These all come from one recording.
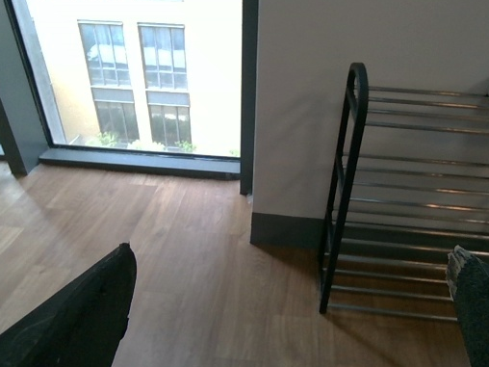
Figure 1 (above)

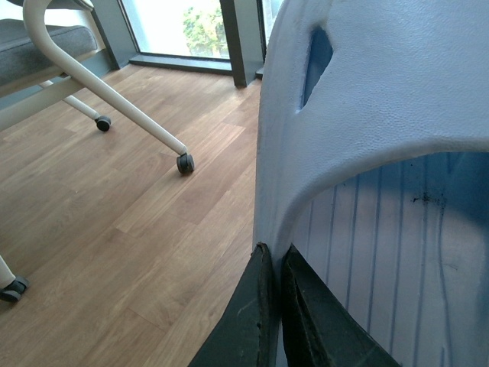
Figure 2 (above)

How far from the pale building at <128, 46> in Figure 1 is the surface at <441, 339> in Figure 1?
Around 115.6 centimetres.
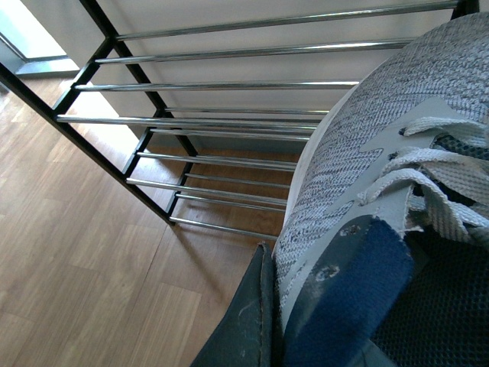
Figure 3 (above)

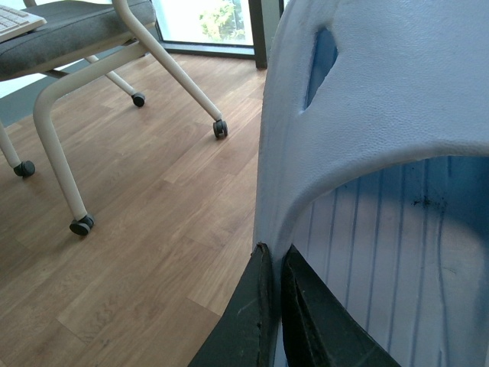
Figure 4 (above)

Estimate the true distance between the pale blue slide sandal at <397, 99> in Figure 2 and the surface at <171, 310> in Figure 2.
Around 63.4 centimetres.
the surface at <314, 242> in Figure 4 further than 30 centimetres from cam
No.
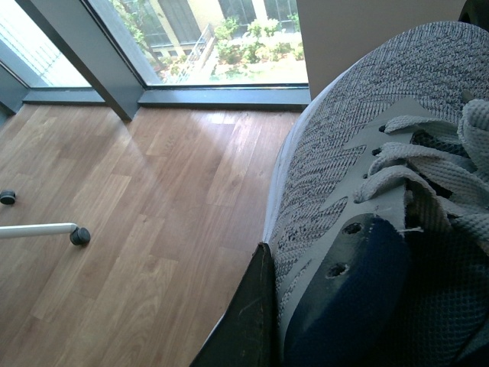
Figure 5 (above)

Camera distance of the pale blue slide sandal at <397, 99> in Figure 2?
Around 6.6 centimetres.
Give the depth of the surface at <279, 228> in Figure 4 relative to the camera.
Around 8.5 centimetres.
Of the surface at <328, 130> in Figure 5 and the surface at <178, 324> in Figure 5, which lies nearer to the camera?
The surface at <328, 130> in Figure 5.
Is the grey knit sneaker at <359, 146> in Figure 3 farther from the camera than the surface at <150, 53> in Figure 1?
No.
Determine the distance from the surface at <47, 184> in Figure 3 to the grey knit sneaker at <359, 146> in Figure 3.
Around 119.9 centimetres.
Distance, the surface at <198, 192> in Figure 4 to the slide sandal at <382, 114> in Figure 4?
Around 81.6 centimetres.
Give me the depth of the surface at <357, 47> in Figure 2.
Around 7.5 centimetres.
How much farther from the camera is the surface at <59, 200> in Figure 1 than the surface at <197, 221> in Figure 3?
39.1 centimetres.
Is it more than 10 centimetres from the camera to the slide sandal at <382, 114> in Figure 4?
No.
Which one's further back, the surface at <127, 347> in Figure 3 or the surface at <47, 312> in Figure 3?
The surface at <47, 312> in Figure 3.
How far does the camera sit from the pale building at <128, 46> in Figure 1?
Around 120.7 centimetres.
